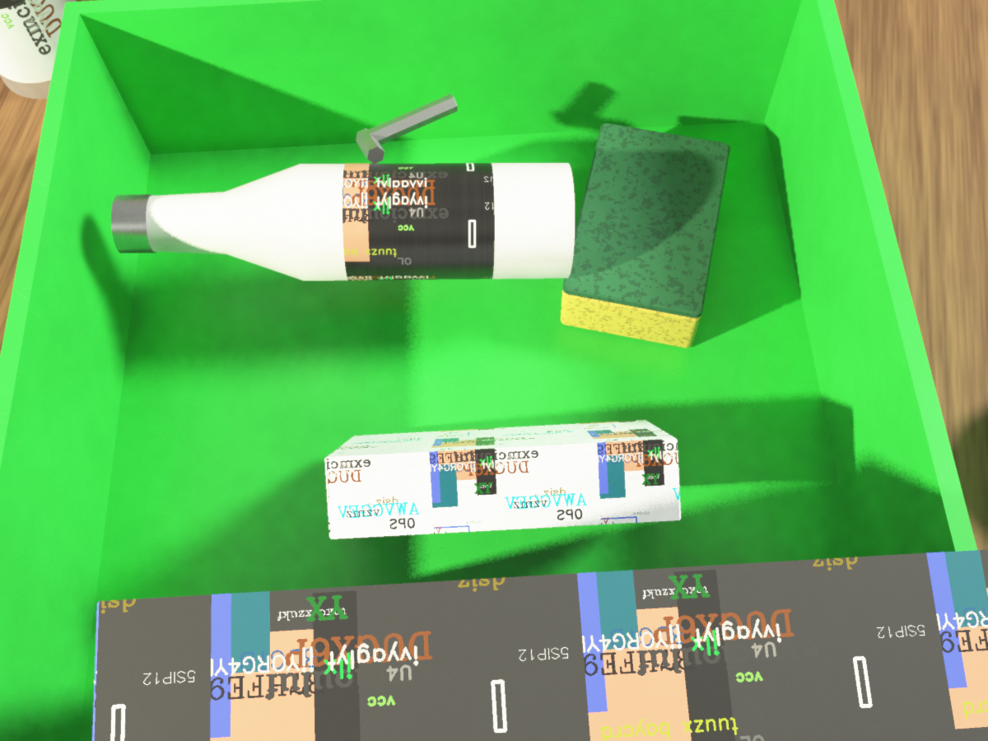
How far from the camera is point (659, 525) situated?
538 mm

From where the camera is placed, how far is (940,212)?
623 mm

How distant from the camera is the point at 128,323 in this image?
23.51 inches

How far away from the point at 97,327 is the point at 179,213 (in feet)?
0.261

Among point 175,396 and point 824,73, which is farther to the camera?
point 175,396

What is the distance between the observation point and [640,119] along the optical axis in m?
0.647

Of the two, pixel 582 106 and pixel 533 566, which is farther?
pixel 582 106

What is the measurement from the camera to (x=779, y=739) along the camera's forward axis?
0.314 meters

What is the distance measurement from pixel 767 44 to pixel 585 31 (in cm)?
10.5

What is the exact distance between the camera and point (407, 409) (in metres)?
0.571

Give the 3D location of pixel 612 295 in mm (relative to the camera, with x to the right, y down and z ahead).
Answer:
(63, -39, 553)

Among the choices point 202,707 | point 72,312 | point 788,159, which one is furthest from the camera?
point 788,159

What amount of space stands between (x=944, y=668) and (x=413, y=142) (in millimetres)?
446

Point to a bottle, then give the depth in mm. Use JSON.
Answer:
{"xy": [371, 221], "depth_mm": 517}

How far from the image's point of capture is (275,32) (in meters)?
0.568

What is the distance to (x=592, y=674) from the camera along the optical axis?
1.038 ft

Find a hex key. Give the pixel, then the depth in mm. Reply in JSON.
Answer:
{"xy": [403, 126], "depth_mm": 545}

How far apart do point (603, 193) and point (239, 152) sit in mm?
233

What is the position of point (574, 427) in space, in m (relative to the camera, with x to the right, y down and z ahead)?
(0.040, 0.029, 0.526)
